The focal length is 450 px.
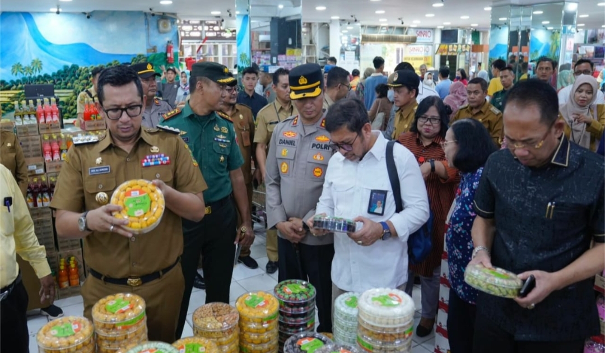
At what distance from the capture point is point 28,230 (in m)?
2.03

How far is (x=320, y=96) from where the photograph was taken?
2.60 m

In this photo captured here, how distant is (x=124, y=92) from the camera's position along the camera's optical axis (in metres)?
1.76

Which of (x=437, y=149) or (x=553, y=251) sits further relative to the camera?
(x=437, y=149)

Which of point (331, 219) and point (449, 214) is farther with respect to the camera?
point (449, 214)

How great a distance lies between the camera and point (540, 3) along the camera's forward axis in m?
10.9

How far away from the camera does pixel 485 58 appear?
19.8m

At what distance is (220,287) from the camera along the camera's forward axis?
9.07ft

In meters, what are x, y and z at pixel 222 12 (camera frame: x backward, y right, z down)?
(-12.14, -2.16, -4.44)

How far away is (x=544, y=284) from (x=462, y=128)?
1.02m

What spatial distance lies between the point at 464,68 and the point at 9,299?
21.5 meters

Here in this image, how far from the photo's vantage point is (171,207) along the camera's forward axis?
71.7 inches

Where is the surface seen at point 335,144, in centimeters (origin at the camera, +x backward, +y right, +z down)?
(-213, 16, -15)

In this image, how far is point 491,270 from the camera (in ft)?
5.10

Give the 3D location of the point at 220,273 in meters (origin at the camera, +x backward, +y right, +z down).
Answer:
(-2.75, -0.50, 0.60)

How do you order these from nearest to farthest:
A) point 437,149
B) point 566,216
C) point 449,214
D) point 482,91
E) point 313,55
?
point 566,216 < point 449,214 < point 437,149 < point 482,91 < point 313,55

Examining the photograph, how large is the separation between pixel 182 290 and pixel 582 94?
14.4 feet

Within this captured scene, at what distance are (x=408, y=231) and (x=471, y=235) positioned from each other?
29 centimetres

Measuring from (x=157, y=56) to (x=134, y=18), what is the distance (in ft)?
3.57

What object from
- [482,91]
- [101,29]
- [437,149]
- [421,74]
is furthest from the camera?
[421,74]

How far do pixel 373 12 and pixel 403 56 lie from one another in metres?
6.65

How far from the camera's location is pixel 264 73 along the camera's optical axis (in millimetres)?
8188
